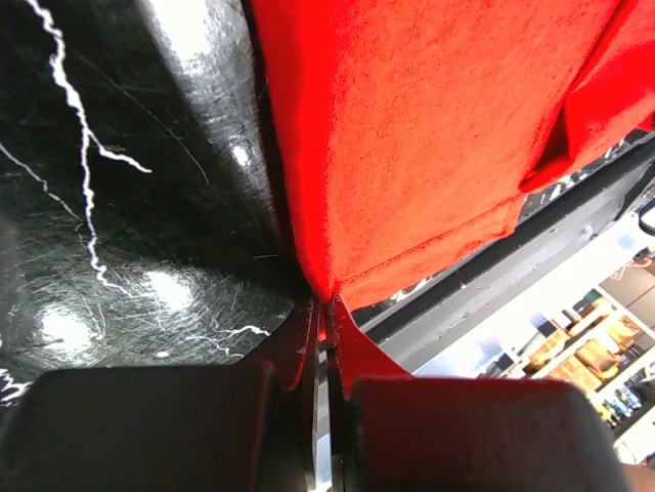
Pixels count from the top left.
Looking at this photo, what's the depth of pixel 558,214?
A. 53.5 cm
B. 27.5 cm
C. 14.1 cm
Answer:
B.
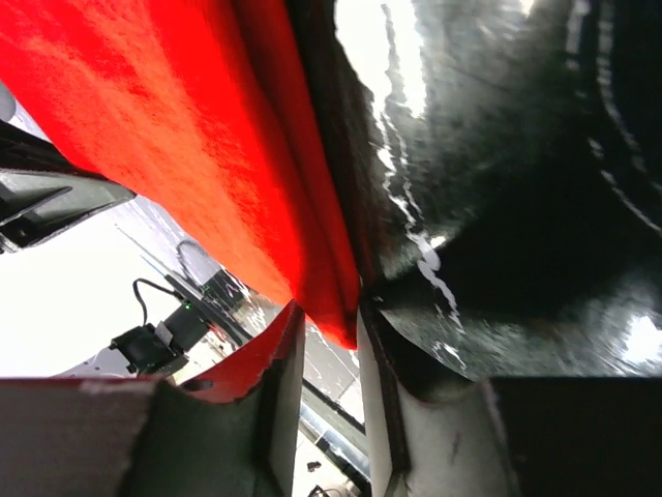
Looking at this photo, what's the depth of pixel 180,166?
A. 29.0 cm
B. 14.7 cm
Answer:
B.
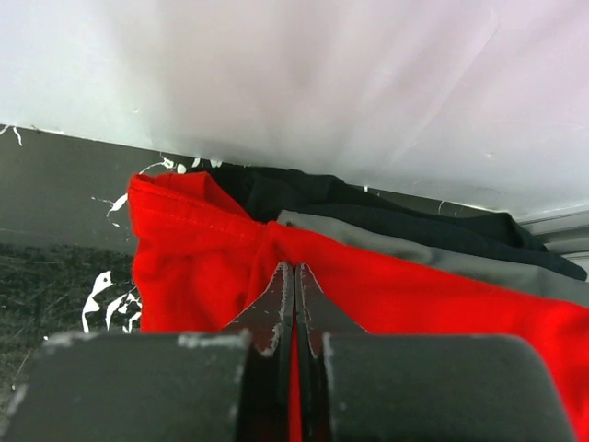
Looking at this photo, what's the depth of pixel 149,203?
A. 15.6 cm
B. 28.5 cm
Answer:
A.
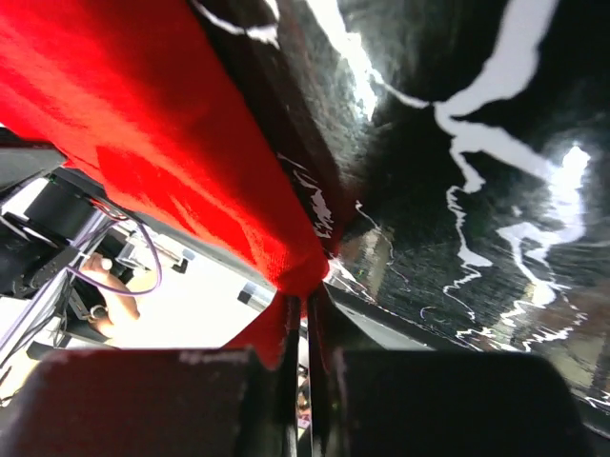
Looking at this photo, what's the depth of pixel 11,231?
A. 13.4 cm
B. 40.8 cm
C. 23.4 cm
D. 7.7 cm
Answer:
B.
